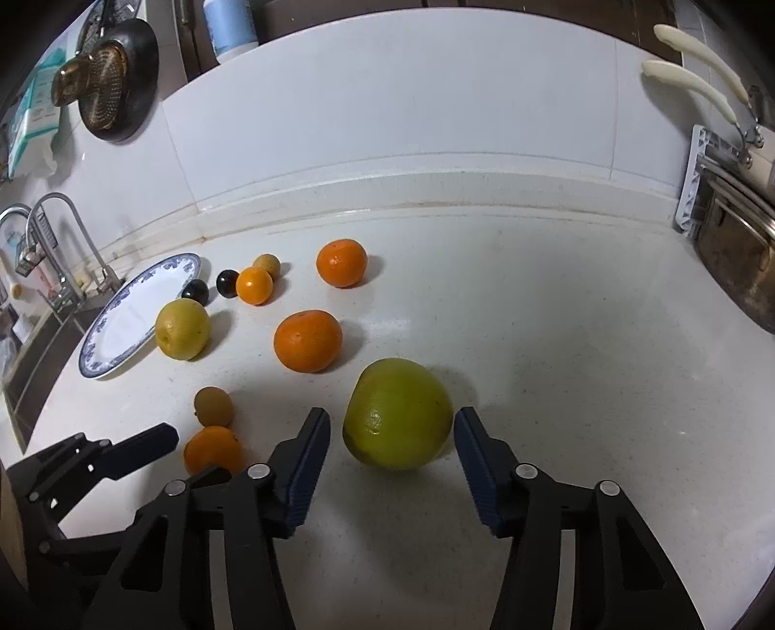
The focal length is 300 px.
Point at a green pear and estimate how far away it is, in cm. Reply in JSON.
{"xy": [397, 419], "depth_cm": 10.7}
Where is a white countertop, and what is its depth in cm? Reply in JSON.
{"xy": [557, 349], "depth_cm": 16.9}
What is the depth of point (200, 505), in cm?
6.1
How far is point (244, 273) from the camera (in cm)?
23.1
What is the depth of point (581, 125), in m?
0.230
